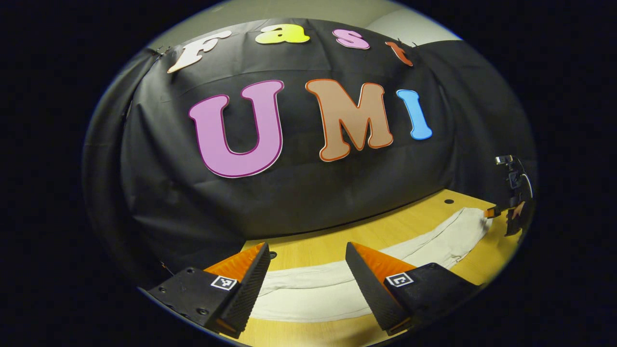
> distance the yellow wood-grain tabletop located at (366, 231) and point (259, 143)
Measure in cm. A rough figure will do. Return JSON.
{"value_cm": 50}
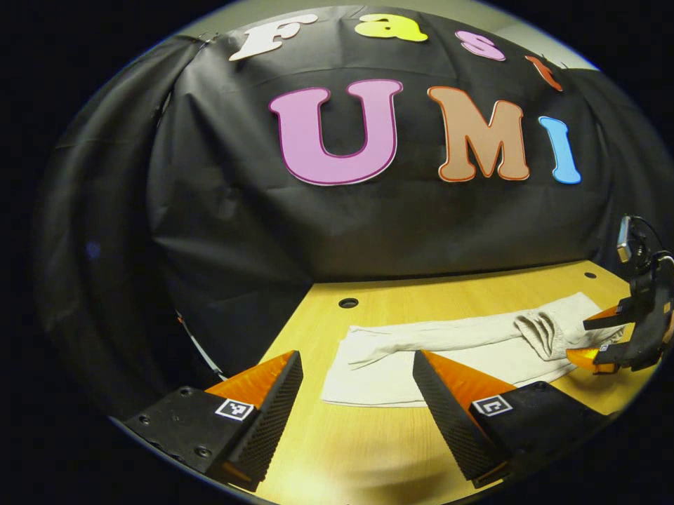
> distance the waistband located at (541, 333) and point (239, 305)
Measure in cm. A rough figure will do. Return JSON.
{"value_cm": 76}
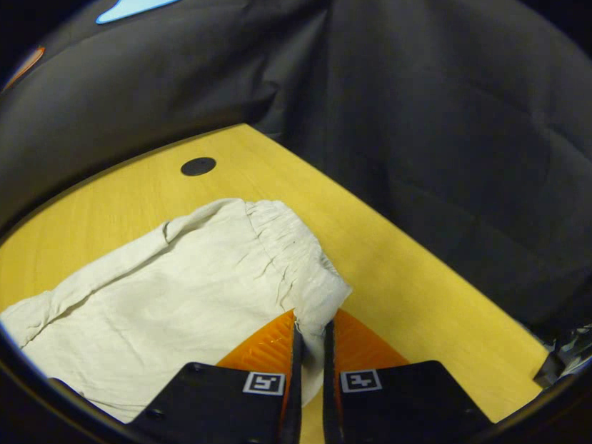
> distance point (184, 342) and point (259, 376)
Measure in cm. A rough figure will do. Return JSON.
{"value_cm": 14}
